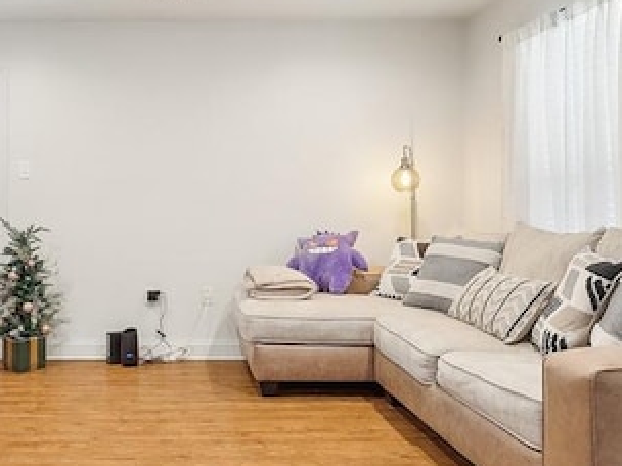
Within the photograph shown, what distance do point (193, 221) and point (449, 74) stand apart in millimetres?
2227

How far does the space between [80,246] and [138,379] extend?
1.13 metres

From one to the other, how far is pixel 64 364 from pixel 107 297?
1.88 feet

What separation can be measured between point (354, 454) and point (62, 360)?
8.14 feet

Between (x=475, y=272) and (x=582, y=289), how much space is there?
1069 millimetres

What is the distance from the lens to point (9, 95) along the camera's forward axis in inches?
172

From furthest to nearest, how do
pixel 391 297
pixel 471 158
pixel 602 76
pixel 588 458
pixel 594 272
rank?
pixel 471 158 → pixel 391 297 → pixel 602 76 → pixel 594 272 → pixel 588 458

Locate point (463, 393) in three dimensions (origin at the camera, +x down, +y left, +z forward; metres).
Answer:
(0.63, -0.57, 2.73)

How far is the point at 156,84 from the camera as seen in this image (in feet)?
15.3

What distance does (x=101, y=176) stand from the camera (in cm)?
457

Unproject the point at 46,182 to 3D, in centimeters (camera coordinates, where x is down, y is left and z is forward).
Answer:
(-37, 196, 447)

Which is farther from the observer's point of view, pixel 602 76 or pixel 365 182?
pixel 365 182

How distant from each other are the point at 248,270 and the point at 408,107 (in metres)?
1.78

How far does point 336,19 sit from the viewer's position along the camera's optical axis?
16.0ft

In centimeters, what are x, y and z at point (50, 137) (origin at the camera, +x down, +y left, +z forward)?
(-71, 193, 447)

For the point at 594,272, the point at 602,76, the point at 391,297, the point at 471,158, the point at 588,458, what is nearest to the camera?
the point at 588,458

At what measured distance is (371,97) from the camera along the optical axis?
500 centimetres

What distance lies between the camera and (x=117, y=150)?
4597 mm

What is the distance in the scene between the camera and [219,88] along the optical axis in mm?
4754

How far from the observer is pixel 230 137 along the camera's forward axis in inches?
188

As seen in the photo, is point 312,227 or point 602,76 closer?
point 602,76

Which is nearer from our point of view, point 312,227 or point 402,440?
point 402,440

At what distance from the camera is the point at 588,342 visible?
8.86 ft
